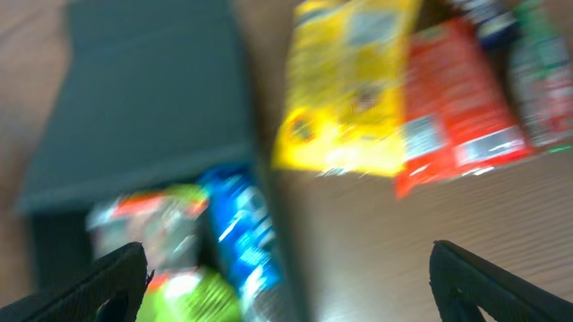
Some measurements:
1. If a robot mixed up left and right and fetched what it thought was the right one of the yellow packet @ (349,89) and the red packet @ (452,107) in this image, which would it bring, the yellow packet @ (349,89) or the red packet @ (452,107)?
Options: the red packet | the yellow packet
the yellow packet
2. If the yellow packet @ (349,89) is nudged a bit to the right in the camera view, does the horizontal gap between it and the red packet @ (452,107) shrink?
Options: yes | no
yes
